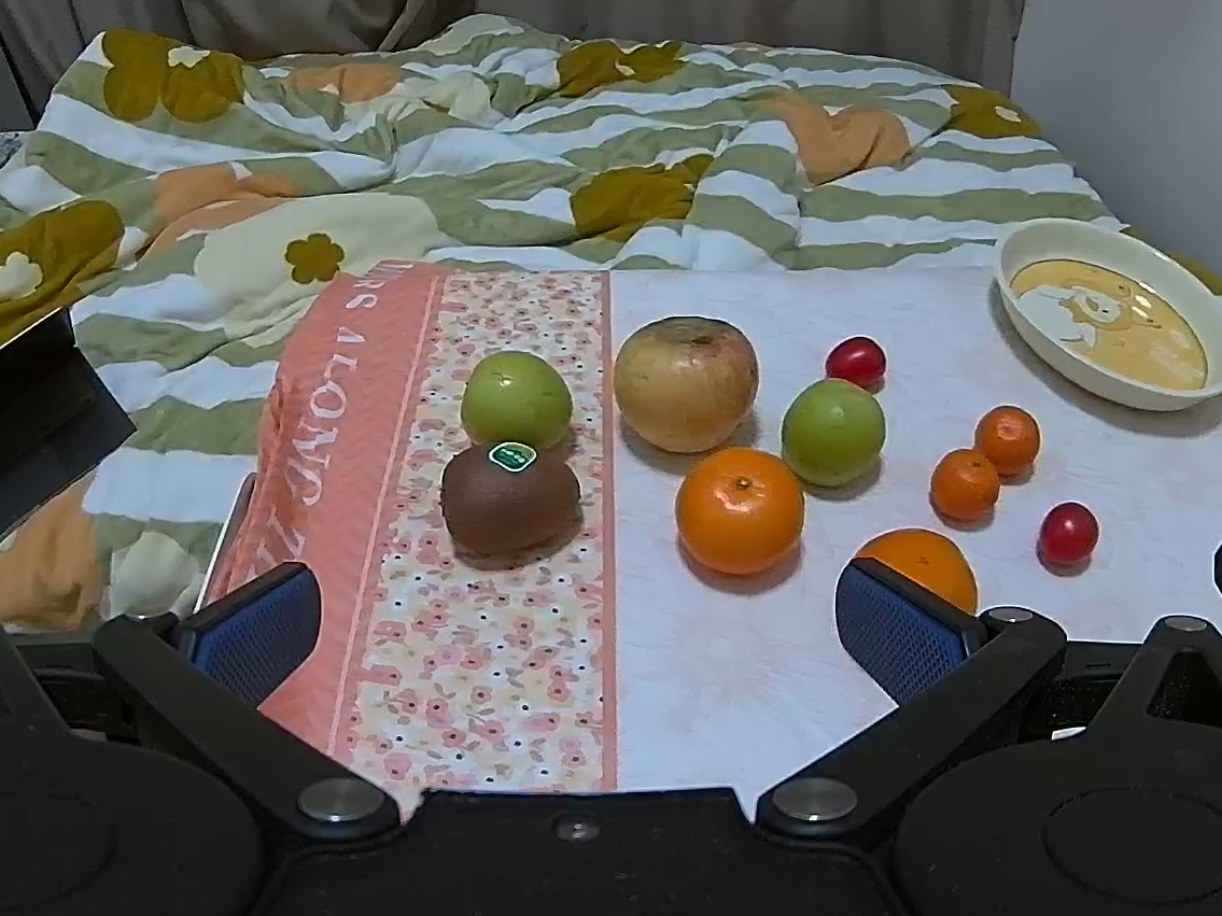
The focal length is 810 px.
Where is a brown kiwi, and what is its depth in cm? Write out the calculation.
Position in the image: (500, 508)
Edges: (440, 501), (579, 496)
Apparent span = sqrt((579 - 440)^2 + (501 - 496)^2) = 139 px
Actual span: about 6.3 cm
Distance from the camera = focal length * actual span / apparent span = 810 * 6.3 / 139 = 36.7 cm
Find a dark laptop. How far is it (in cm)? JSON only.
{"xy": [27, 420], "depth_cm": 71.4}
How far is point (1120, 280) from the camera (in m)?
0.520
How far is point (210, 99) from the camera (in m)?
1.028
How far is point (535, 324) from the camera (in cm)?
49.9
